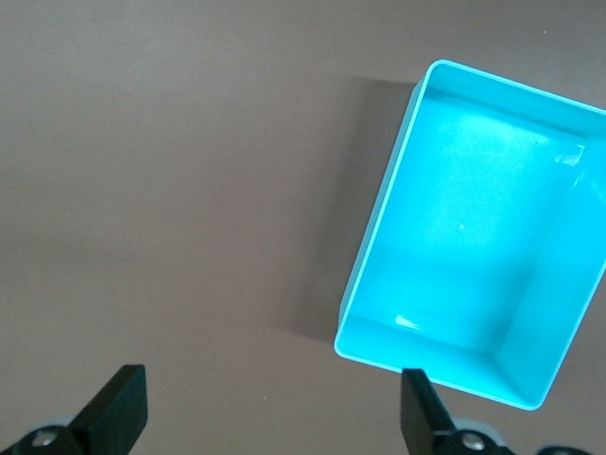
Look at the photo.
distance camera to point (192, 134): 0.527 metres
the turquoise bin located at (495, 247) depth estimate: 0.539 metres
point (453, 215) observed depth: 0.533 metres
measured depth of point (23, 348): 0.595 metres
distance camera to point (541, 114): 0.473 metres
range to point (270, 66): 0.508 metres
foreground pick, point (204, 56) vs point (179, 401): point (204, 56)
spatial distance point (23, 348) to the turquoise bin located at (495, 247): 0.640 metres
